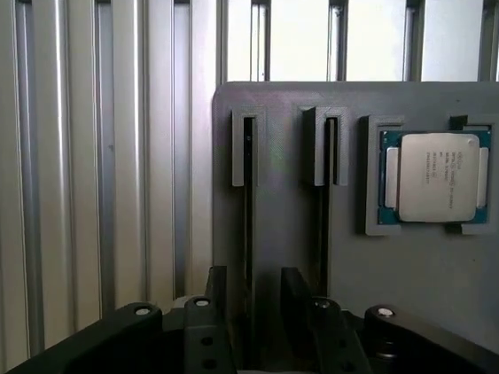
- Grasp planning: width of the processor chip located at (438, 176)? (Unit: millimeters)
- Close to 39 millimeters.
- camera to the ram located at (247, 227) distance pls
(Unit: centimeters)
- Maybe 17.1 centimeters.
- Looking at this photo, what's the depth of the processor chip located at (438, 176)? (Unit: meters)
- The camera is 0.163 meters from the processor chip located at (438, 176).
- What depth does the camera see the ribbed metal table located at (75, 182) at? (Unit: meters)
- 0.186 meters, roughly.
